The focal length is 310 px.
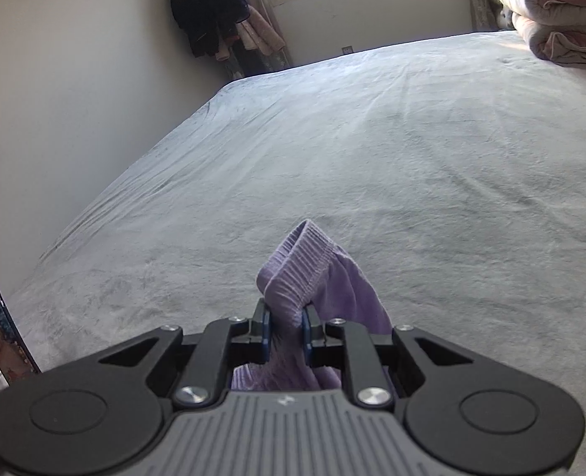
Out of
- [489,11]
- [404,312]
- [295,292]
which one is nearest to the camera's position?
[295,292]

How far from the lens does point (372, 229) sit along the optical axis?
1.121ft

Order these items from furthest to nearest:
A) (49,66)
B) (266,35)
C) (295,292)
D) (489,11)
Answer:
1. (266,35)
2. (489,11)
3. (49,66)
4. (295,292)

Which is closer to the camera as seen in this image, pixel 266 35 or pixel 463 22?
pixel 463 22

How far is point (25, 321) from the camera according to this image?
52.3 cm

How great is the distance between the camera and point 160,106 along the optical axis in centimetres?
186.8

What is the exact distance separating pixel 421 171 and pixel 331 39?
222.5cm

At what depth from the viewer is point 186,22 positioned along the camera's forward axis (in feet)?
6.091

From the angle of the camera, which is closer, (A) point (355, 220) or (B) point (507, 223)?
(B) point (507, 223)

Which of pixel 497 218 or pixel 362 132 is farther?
pixel 362 132

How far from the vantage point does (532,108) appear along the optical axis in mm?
395

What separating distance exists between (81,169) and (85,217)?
79.8cm

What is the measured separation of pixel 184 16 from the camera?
1.832 metres

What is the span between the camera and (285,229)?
406mm

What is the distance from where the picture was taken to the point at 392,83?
70.4cm

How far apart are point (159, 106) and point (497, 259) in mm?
2164

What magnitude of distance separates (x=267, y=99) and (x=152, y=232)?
0.693 metres

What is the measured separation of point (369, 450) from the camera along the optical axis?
4.3 cm

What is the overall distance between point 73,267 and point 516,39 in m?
1.581

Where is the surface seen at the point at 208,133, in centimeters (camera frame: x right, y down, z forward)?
(-29.0, -36.0, 99.5)

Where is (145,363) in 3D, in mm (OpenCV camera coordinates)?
(-37, 32, 67)

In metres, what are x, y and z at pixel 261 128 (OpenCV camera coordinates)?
(-0.083, -0.291, 0.783)

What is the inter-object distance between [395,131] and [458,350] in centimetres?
49.5
